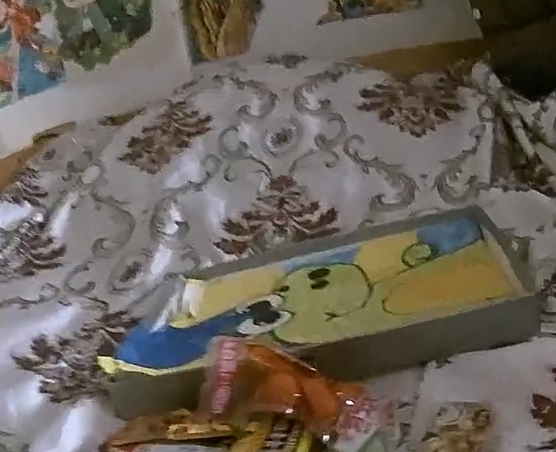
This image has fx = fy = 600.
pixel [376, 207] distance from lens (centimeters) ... 77.6
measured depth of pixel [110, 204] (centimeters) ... 87.7
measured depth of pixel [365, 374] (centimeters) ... 44.2
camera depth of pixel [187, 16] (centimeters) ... 133.3
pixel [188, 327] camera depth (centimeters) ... 62.7
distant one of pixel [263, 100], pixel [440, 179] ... pixel [263, 100]
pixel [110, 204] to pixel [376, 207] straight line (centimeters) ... 39.0
